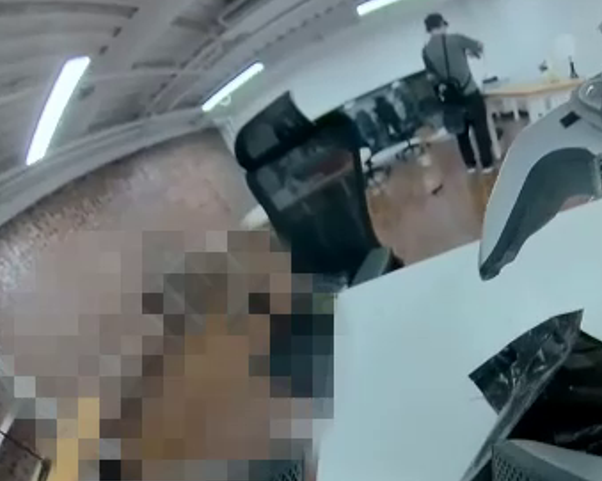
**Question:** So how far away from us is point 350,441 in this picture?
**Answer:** 19.0 cm

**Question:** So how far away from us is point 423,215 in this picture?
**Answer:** 233.6 cm

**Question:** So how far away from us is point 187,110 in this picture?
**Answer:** 482.4 cm

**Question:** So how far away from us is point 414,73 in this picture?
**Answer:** 454.3 cm

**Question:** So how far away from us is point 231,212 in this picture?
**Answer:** 563.6 cm

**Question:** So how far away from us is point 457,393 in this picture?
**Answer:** 16.7 cm

